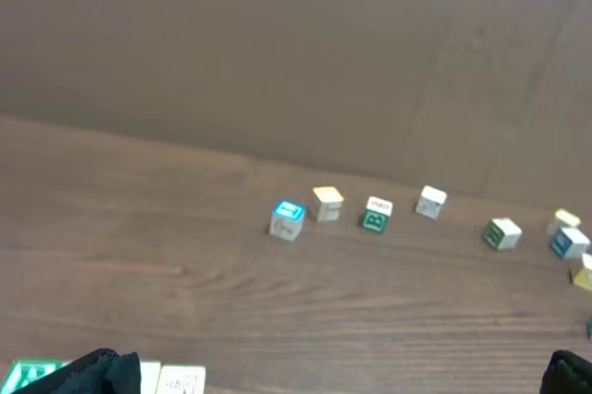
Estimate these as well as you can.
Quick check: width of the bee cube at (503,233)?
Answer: approximately 4.3 centimeters
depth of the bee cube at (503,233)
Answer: approximately 52.3 centimeters
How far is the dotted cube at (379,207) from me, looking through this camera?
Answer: approximately 50.8 centimeters
